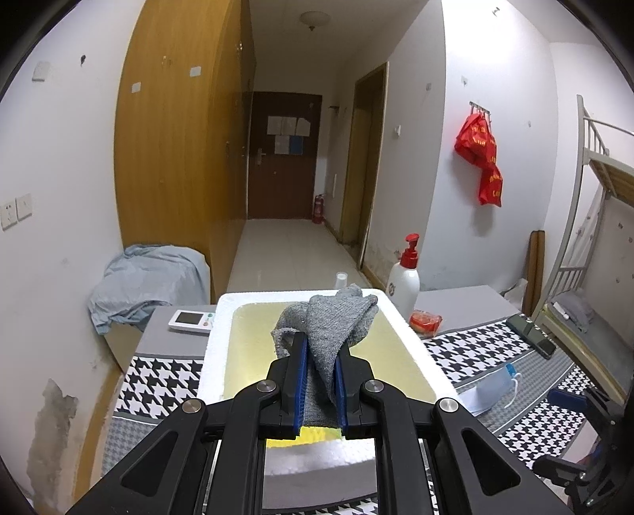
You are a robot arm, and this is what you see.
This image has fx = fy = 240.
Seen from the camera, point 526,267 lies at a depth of 69.2 in.
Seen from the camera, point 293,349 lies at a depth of 3.9 in.
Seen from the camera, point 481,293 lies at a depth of 24.1 in.
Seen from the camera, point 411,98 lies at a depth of 50.9 in.
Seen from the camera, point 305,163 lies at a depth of 137.8 in.
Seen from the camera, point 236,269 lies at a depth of 87.9 in.
